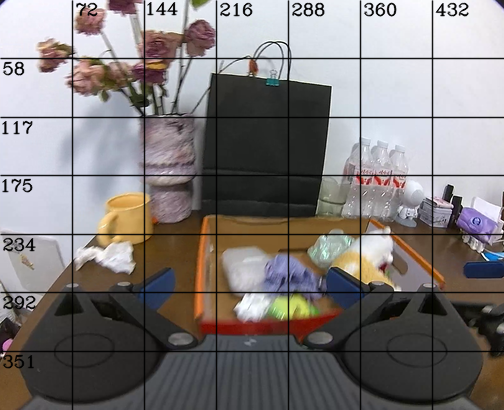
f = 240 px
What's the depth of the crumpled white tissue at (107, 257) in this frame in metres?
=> About 0.342 m
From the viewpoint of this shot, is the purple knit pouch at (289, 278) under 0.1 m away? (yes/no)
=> No
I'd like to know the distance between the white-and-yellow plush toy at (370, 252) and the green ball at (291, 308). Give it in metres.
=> About 0.141 m
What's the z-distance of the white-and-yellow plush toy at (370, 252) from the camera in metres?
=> About 0.301 m
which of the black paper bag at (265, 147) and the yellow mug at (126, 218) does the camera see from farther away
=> The black paper bag
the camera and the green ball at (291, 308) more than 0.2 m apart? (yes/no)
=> Yes
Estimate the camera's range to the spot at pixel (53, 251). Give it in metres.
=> About 0.646 m
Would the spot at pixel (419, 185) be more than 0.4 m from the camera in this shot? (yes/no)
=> Yes
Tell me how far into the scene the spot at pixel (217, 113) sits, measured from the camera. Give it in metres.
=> About 0.442 m
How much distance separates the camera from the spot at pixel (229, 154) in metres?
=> About 0.471 m
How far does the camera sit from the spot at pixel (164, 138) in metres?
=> About 0.438 m
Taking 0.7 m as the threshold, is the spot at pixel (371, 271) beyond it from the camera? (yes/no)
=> No
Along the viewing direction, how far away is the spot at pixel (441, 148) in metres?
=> About 0.603 m
